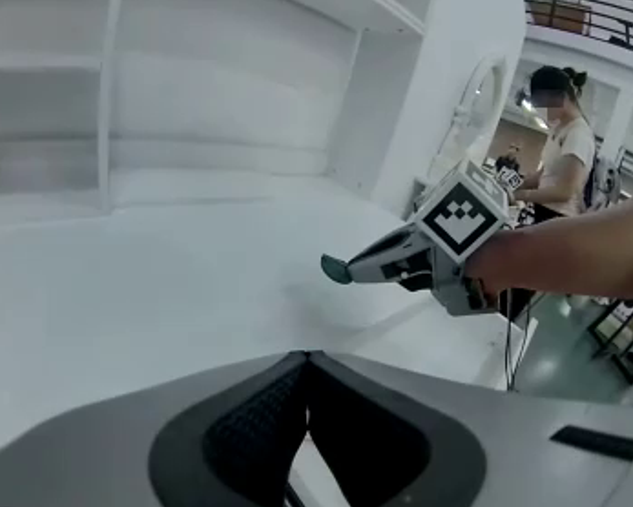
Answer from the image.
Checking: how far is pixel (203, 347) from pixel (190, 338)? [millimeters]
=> 18 mm
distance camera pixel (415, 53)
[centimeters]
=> It's 62.5 cm away.
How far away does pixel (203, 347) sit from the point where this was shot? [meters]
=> 0.276 m, roughly.
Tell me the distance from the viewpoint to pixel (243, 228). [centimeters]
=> Its depth is about 49.9 cm.
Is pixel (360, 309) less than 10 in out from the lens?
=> no
